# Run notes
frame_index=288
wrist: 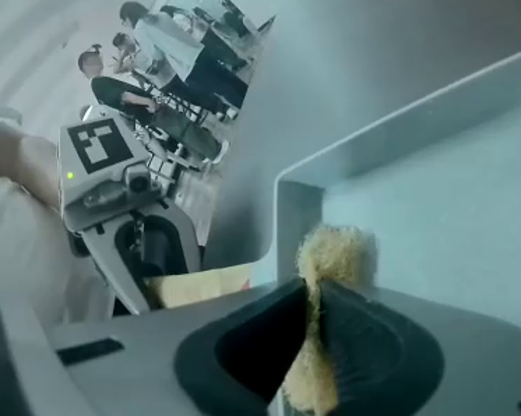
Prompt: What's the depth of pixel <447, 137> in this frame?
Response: approx. 93 millimetres

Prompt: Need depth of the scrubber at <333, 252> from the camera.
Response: approx. 121 millimetres

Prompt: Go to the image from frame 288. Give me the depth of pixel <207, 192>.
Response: approx. 2228 millimetres

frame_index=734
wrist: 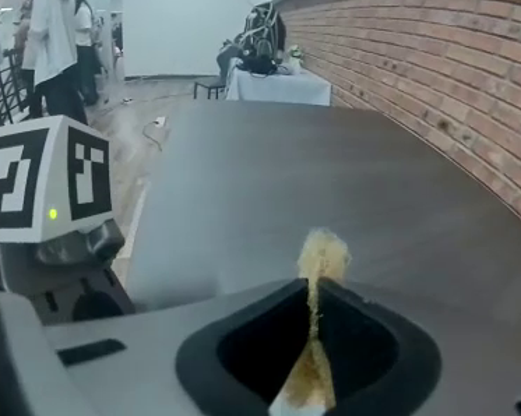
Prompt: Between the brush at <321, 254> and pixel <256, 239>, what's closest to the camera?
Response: the brush at <321, 254>

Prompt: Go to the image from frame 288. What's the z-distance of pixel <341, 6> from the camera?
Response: approx. 251 millimetres

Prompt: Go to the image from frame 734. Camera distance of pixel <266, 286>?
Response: approx. 234 millimetres

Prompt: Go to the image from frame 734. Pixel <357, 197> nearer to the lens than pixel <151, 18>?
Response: yes

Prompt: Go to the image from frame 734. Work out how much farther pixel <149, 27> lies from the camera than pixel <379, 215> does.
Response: approx. 2541 millimetres

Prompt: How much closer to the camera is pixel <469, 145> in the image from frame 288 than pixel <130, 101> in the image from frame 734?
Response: 2661 millimetres

